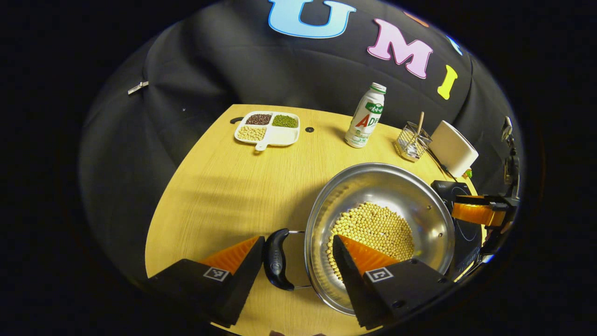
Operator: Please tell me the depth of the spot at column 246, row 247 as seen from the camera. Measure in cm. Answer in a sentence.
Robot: In camera coordinates, the spot at column 246, row 247 has a depth of 11.1 centimeters.
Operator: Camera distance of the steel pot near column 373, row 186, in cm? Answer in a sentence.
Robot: The depth of the steel pot near column 373, row 186 is 24.3 centimeters.
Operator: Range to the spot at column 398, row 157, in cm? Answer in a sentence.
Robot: From where the picture was taken, the spot at column 398, row 157 is about 38.3 centimeters away.
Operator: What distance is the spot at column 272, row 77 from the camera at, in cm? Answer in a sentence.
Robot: From where the picture was taken, the spot at column 272, row 77 is about 43.1 centimeters away.
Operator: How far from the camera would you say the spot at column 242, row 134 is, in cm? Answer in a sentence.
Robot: The image puts the spot at column 242, row 134 at a depth of 32.7 centimeters.
